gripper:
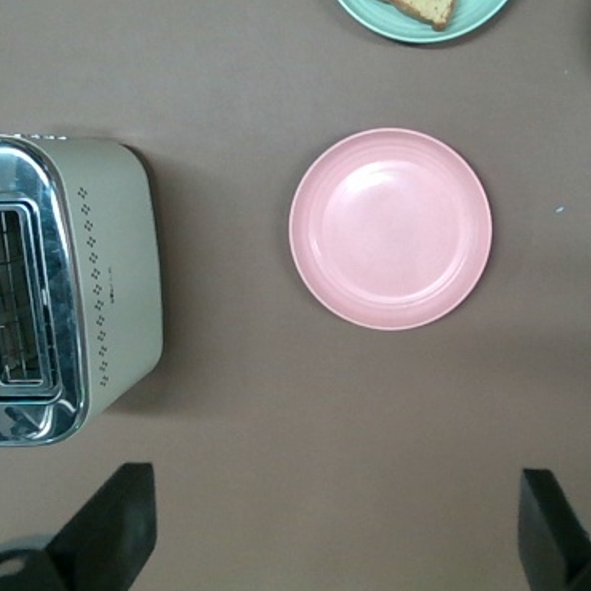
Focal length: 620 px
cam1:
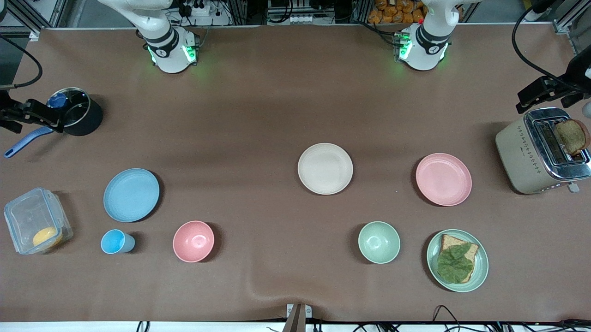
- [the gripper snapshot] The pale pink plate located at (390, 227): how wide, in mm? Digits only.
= 203
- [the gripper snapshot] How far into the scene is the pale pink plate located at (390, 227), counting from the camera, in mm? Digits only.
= 626
